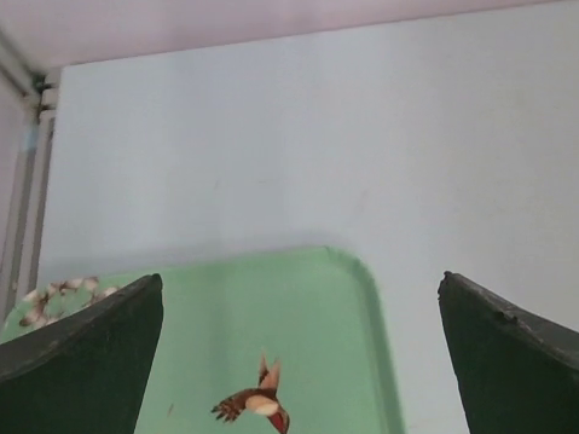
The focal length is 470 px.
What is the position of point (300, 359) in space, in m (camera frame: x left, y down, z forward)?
(-0.009, 0.111, 0.365)

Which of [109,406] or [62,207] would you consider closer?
[109,406]

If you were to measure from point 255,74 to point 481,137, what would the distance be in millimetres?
230

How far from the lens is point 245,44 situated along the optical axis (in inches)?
19.77

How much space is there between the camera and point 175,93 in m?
0.485

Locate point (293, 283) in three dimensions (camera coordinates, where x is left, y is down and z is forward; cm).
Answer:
(-0.3, 5.5, 39.2)

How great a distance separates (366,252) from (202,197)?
6.16 inches

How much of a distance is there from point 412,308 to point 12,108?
0.472 meters

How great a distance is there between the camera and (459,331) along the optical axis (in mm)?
127

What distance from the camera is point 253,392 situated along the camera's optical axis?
35.8 cm

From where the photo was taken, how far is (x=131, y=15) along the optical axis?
0.477 metres

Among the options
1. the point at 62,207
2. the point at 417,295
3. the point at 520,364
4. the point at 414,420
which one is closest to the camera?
the point at 520,364

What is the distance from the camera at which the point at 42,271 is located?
42.0 centimetres

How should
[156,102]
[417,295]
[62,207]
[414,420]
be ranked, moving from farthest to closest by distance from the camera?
[156,102]
[62,207]
[417,295]
[414,420]

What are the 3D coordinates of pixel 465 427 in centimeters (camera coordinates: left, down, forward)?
(-13.0, 15.5, 33.7)

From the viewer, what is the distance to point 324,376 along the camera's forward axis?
14.11 inches

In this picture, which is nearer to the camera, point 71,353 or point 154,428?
point 71,353

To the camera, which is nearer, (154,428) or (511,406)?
(511,406)

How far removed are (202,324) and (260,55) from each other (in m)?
0.281

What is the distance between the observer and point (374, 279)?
38.0cm

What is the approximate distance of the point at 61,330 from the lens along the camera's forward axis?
0.099 m

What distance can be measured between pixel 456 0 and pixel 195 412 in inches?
18.45

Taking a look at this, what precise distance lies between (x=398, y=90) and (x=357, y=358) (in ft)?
0.856
